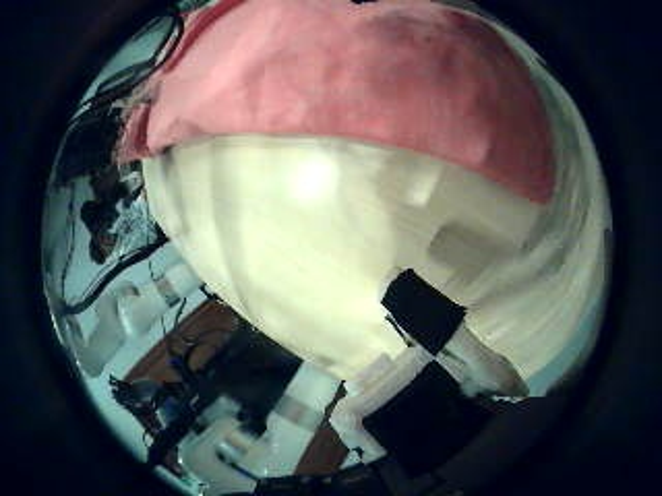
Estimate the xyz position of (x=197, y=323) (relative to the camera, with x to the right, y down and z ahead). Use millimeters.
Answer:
(-1303, 809, 1181)

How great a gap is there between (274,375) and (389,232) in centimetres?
63.6

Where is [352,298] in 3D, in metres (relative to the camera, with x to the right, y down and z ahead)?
(0.022, 0.045, 0.124)

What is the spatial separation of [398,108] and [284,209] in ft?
0.31

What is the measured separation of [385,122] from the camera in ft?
0.20

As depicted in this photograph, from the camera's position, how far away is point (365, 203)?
8.5 cm

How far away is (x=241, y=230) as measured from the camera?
5.88 inches

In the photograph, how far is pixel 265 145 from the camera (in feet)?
0.31

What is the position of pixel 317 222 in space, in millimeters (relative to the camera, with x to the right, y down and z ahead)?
(-6, -15, 105)

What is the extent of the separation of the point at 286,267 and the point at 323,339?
0.12m

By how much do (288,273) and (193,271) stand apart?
0.41 m

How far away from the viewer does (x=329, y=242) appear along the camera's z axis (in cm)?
10.8

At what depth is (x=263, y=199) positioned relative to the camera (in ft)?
0.38

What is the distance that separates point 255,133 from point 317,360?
1.065 ft

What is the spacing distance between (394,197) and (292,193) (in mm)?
65

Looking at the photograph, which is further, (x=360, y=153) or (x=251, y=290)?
(x=251, y=290)

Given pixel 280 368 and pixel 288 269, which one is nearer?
pixel 288 269

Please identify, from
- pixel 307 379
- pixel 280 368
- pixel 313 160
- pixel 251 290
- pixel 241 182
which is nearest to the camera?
pixel 313 160

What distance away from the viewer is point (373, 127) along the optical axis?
2.52 inches

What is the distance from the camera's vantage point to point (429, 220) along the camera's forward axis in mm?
74

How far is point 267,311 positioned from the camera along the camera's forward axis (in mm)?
214

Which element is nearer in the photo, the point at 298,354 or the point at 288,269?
the point at 288,269

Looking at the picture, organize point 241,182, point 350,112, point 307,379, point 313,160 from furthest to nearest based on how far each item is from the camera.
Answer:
point 307,379 → point 241,182 → point 313,160 → point 350,112
